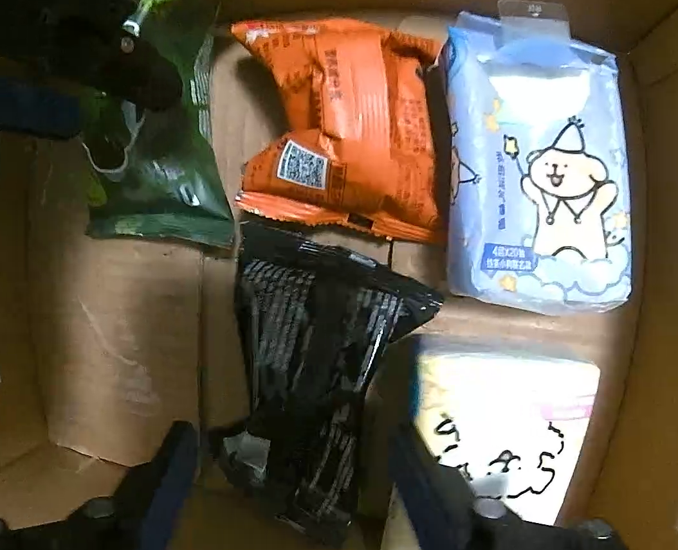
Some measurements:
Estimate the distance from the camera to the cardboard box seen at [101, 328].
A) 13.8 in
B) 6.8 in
B) 6.8 in
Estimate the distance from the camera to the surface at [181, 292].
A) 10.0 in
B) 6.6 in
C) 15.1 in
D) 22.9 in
B) 6.6 in
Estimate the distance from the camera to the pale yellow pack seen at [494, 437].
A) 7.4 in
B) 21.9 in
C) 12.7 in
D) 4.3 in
D) 4.3 in
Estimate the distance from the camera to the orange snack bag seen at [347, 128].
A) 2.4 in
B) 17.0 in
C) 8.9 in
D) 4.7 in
D) 4.7 in
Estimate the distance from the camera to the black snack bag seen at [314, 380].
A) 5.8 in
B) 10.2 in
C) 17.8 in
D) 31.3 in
A) 5.8 in
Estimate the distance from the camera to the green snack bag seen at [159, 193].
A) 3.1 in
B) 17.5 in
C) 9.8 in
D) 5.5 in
D) 5.5 in
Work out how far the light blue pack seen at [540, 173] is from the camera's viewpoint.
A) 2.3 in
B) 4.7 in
B) 4.7 in
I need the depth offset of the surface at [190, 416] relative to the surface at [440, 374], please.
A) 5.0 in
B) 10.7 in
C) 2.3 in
C) 2.3 in
